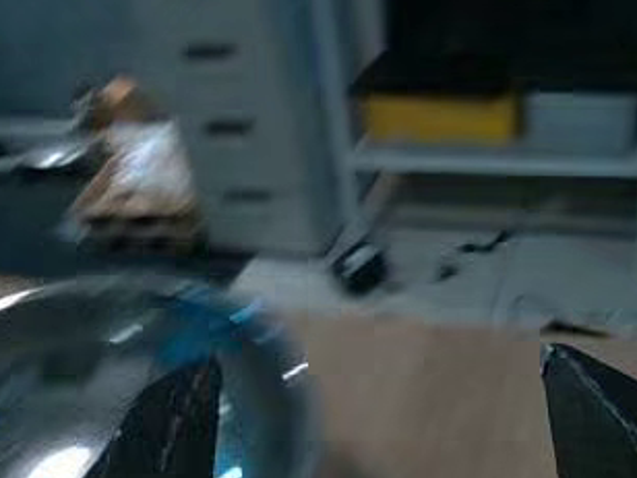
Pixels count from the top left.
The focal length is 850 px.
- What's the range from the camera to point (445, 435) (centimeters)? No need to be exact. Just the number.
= 35
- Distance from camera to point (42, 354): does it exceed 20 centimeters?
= yep
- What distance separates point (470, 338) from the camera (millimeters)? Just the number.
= 388
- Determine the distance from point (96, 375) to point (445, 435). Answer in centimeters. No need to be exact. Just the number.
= 14
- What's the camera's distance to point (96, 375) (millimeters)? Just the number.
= 318
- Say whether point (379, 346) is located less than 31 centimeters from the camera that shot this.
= nope
